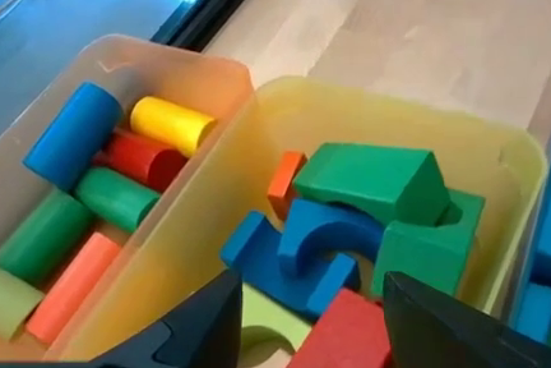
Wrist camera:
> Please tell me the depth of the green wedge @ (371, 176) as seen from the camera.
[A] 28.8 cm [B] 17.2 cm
[B]
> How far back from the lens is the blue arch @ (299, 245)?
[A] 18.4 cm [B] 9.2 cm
[A]
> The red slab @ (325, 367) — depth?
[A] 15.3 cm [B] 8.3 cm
[A]
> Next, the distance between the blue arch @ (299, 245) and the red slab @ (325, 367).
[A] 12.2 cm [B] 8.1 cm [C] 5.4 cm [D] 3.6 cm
[C]
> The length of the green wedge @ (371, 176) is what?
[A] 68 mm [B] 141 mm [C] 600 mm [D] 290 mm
[A]
